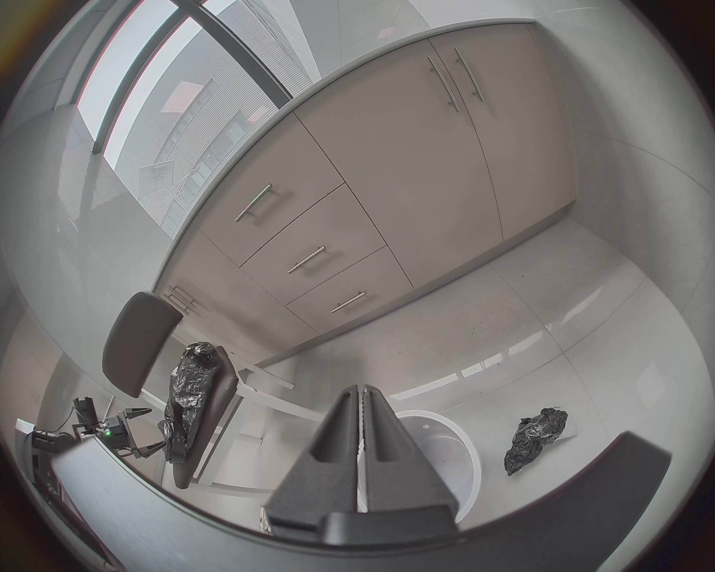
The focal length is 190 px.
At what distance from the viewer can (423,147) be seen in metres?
0.402

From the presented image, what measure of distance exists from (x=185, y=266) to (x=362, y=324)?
0.785 m

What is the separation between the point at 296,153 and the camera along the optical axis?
400mm

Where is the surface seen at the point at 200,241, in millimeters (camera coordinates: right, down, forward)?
(-518, -146, 519)

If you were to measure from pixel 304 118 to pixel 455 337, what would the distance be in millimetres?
763

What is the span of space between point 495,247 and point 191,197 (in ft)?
3.525

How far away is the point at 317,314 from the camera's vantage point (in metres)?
0.757

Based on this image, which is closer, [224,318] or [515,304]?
[515,304]

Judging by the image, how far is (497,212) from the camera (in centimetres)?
51.0

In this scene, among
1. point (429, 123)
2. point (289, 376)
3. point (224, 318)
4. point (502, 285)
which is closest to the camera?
point (429, 123)

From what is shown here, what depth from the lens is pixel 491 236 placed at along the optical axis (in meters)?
0.564

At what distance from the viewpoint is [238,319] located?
2.480 ft

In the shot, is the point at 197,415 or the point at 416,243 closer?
the point at 197,415

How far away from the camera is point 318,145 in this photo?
15.49 inches

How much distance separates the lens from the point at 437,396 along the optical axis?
509mm

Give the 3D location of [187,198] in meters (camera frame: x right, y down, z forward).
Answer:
(-0.543, -0.281, 0.458)

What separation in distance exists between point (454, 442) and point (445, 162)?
74.0 centimetres

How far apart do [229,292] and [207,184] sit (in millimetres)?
406

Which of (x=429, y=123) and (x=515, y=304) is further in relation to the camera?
(x=515, y=304)

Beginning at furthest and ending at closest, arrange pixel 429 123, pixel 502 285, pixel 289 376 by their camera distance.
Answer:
pixel 289 376, pixel 502 285, pixel 429 123

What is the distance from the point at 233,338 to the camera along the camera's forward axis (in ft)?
2.767

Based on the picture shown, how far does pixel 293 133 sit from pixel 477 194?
1.710 feet

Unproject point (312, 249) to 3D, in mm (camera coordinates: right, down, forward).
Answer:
(-137, -112, 574)
